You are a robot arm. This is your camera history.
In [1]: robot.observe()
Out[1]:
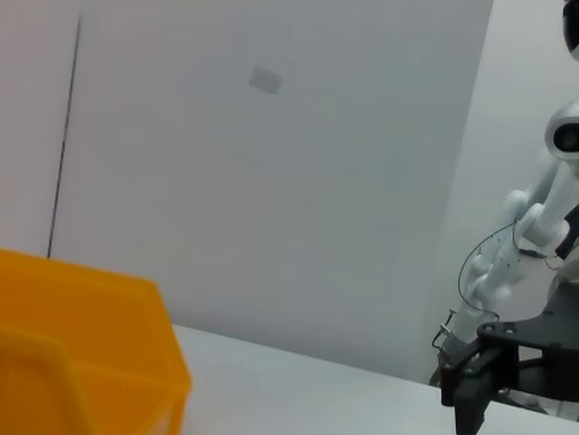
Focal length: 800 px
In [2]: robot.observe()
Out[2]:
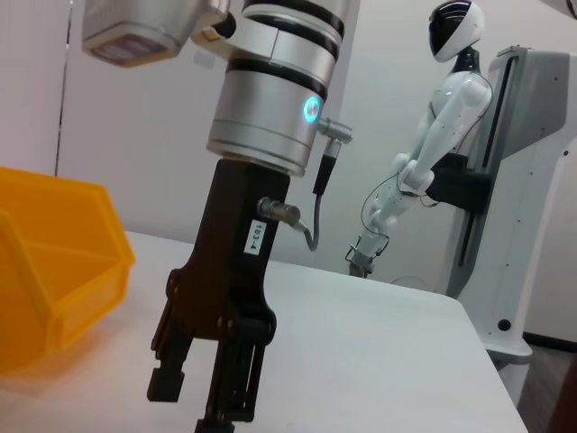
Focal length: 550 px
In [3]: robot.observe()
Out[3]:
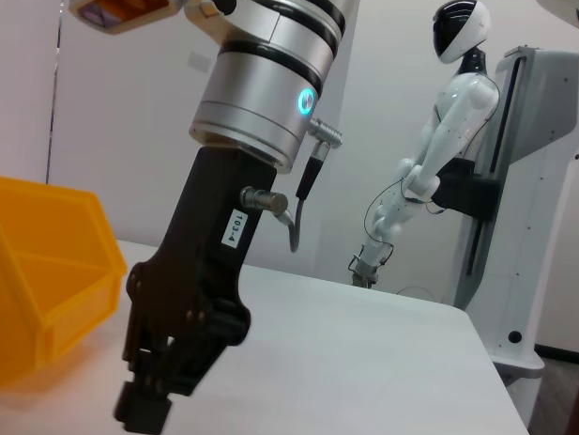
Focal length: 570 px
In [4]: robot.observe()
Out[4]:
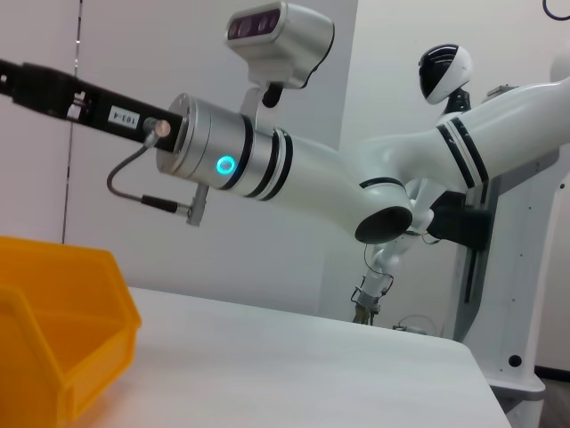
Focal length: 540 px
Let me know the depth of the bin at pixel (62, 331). About 482 mm
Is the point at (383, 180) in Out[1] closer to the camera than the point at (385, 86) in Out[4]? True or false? True
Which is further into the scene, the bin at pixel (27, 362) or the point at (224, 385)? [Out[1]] The point at (224, 385)
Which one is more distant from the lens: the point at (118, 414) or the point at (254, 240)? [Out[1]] The point at (254, 240)
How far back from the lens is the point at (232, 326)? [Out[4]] About 686 mm
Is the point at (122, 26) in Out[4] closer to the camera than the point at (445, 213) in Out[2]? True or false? True
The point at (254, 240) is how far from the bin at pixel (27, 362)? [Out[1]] About 468 mm
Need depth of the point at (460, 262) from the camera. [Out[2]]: About 2026 mm
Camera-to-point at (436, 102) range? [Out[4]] About 1992 mm
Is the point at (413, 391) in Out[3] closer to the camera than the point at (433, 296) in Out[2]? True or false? True
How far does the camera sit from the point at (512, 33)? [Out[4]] About 2468 mm
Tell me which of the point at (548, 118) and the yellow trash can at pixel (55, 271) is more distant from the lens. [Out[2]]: The point at (548, 118)
